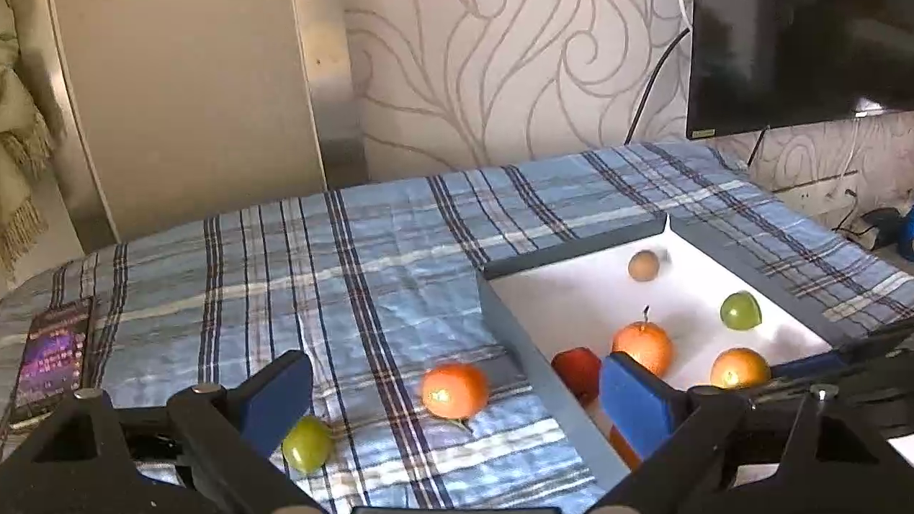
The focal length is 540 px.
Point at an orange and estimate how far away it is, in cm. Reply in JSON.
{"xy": [457, 391], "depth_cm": 29.3}
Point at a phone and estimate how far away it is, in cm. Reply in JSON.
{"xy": [52, 368], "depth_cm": 34.3}
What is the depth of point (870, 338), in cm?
20.4
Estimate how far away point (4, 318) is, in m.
0.418
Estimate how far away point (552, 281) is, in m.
0.399
